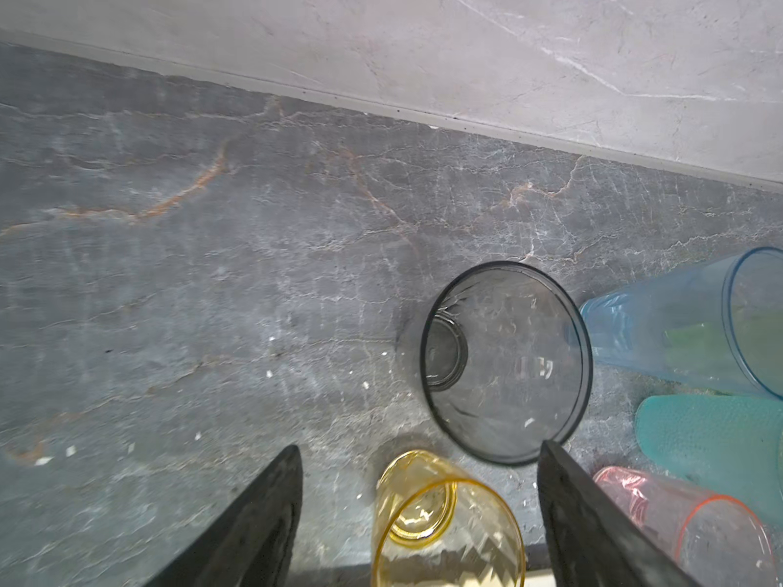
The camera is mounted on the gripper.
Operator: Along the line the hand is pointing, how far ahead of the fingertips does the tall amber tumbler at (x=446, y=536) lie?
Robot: 82 millimeters.
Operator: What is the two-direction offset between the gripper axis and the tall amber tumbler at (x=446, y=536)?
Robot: Right: 21 millimeters, down: 193 millimeters.
